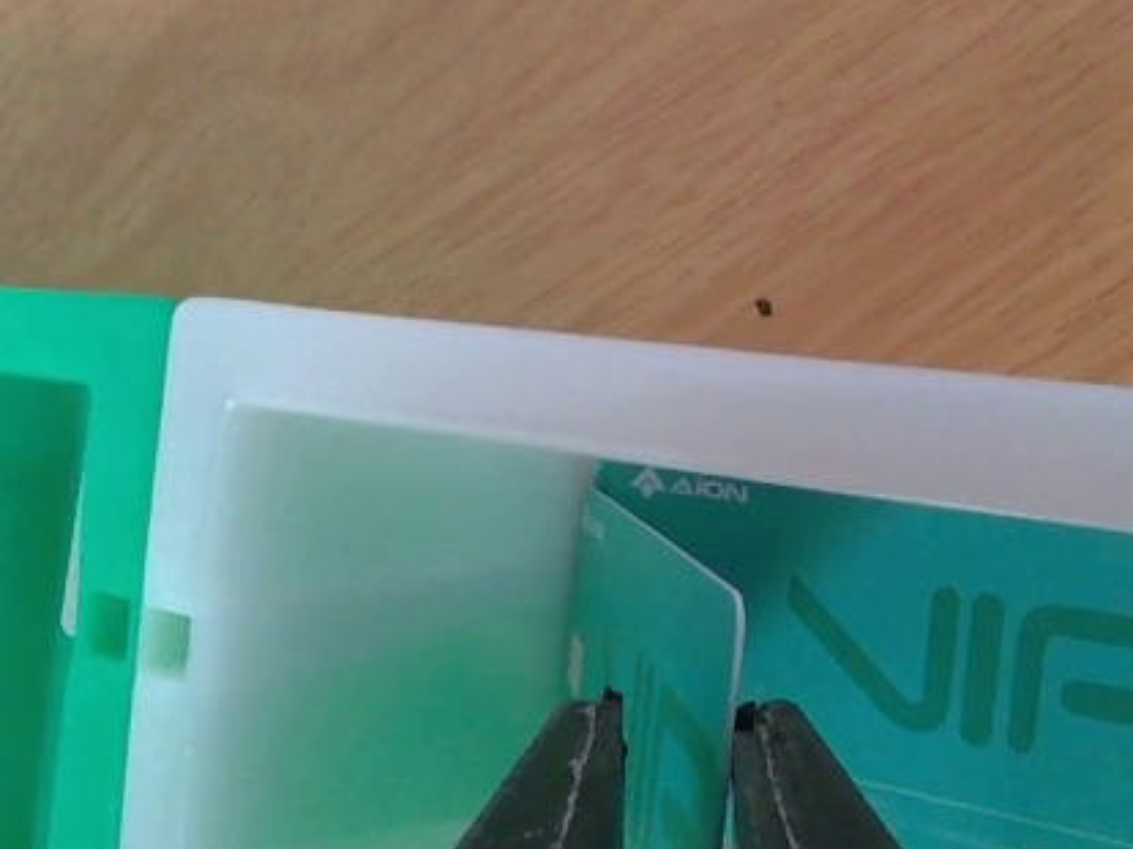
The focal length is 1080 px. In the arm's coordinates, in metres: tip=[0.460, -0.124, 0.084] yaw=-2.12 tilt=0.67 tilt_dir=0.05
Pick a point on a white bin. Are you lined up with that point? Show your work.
White bin: pixel (896, 413)
Spot straight below the gripper: (847, 658)
Error right in the image ≈ 0.022 m
Error up in the image ≈ 0.030 m
Image right, in the arm's axes = (cos(yaw), sin(yaw)) = (cos(-2.12), sin(-2.12)) = (-0.522, -0.853)
Image up, in the arm's axes = (-sin(yaw), cos(yaw)) = (0.853, -0.522)
Move = error right · image right + error up · image up = 0.022 · (-0.522, -0.853) + 0.030 · (0.853, -0.522) = (0.014, -0.034) m
Goal = tip + move = (0.460, -0.124) + (0.014, -0.034) = (0.474, -0.158) m
Length of the move = √(0.014² + (-0.034)²) = 0.037 m
Lined up (within 0.02 m)? 0.037 ≥ 0.02, so no
